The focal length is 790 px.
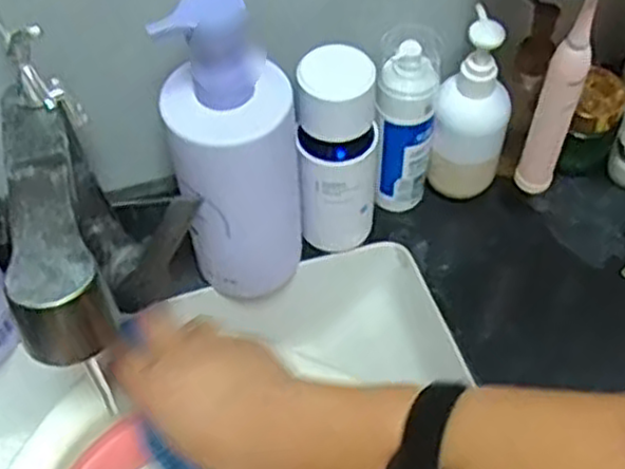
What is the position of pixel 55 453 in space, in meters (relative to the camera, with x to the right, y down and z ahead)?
(-0.149, 0.127, 0.460)

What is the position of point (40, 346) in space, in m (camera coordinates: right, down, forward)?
(-0.125, 0.052, 0.365)

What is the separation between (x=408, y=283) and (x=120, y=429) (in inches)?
9.96

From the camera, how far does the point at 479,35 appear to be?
1.738 ft

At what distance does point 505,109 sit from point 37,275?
36.8 cm

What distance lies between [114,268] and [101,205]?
0.049 m

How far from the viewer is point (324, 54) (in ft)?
1.664

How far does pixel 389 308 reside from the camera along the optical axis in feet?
2.106

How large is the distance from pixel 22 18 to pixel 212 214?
23.4 centimetres

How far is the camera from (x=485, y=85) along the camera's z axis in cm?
56.5

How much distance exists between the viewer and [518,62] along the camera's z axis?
22.95 inches

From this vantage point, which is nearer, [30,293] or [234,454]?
[30,293]

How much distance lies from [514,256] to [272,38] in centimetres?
26.2

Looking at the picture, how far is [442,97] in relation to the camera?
1.905 ft

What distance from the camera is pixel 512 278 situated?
659 millimetres

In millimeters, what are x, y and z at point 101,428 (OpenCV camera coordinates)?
(-128, 118, 484)

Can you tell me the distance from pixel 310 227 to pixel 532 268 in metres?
0.188

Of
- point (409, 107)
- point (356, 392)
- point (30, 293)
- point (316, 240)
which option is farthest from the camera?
point (316, 240)

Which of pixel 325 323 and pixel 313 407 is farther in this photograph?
pixel 325 323

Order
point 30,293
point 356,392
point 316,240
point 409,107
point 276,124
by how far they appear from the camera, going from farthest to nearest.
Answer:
point 316,240 > point 409,107 > point 276,124 > point 356,392 > point 30,293

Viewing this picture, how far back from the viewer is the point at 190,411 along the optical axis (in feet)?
1.415

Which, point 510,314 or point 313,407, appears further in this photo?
point 510,314

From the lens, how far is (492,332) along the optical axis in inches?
26.99
